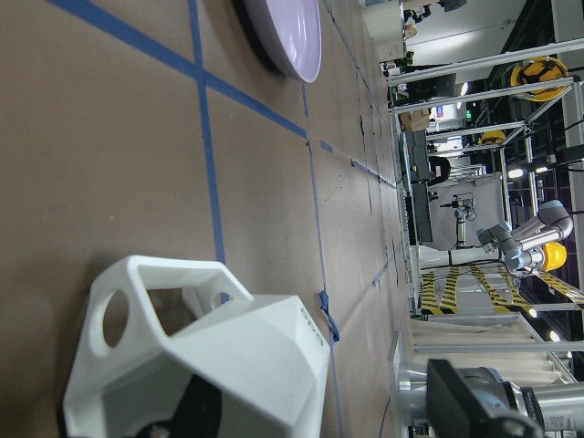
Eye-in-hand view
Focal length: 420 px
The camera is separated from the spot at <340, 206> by 628 mm.
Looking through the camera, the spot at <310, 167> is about 481 mm away.
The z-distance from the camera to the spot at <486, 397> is 831 mm.
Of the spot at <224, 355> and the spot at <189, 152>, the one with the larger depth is the spot at <189, 152>.
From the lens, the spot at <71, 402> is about 138 mm away.
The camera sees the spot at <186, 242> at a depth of 220 mm.
